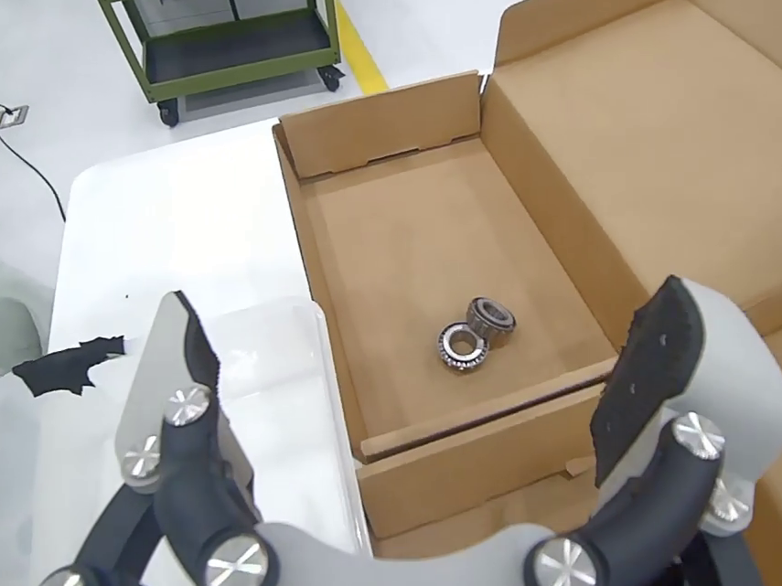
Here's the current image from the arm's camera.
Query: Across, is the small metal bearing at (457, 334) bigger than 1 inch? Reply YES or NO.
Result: YES
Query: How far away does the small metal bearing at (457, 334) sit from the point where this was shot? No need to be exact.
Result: 13 inches
